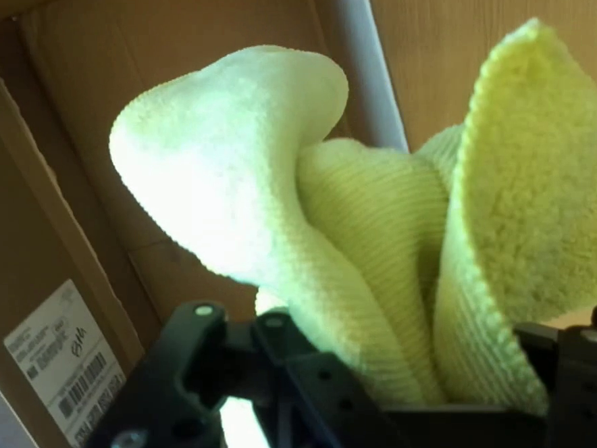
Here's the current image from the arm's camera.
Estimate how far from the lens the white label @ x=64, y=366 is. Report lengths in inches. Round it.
18 inches
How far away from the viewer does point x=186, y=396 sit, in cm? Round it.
10 centimetres
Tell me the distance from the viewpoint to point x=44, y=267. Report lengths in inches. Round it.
18 inches
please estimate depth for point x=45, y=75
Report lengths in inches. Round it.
21 inches
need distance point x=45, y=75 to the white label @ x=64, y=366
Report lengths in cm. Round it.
32 centimetres
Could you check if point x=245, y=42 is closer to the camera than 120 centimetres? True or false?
true
